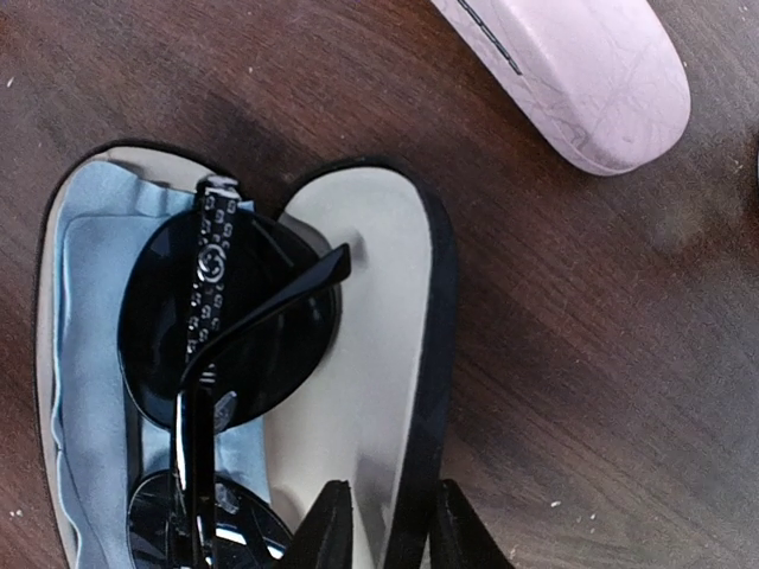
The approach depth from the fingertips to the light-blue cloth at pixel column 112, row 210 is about 1.3 centimeters.
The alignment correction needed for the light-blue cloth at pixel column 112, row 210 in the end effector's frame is 6.3 centimeters left and 7.1 centimeters up.
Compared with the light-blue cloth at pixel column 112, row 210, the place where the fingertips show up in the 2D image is lower.
